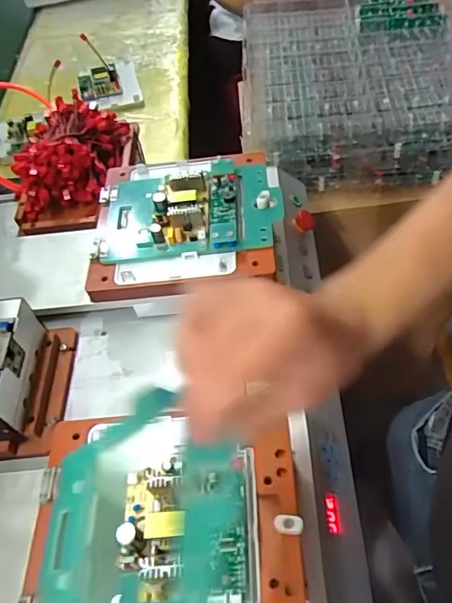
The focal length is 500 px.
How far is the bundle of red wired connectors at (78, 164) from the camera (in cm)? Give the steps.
Edges: (97, 108), (27, 222)
Physical size ≈ 18.1 cm
Size in the image = √((97 − 27)² + (222 − 108)²) = 134 px
Depth = focal length × physical size / size in the image = 500 × 18.1 / 134 = 67.5 cm
